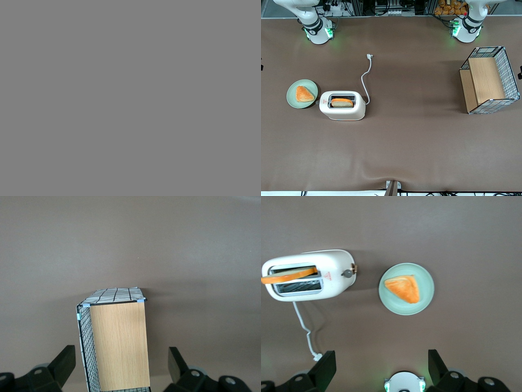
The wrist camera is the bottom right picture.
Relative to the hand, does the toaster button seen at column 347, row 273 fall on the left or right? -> Left.
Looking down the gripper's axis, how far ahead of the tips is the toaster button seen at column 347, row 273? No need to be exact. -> Around 12 in.
